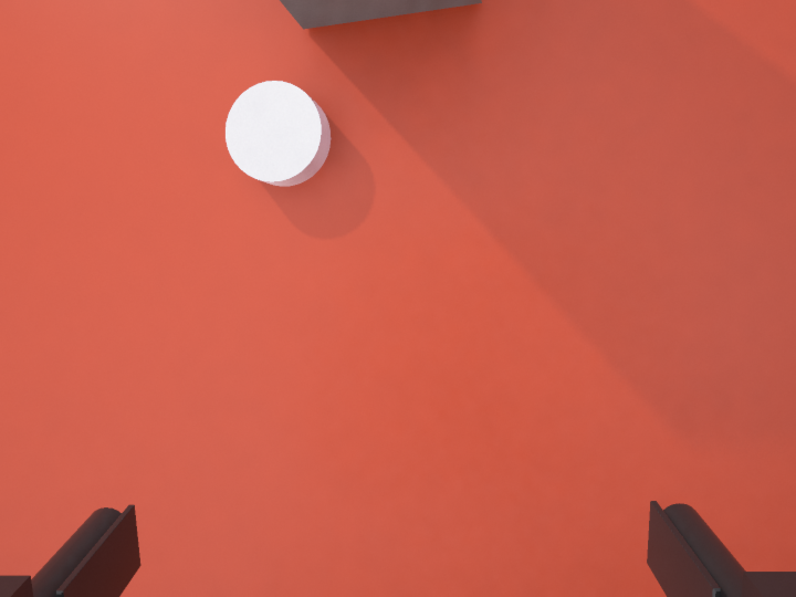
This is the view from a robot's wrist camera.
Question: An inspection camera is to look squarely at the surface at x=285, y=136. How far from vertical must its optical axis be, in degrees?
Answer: 0

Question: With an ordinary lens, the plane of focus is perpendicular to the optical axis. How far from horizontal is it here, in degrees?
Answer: 9

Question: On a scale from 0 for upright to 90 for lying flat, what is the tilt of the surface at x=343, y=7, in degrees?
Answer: 0

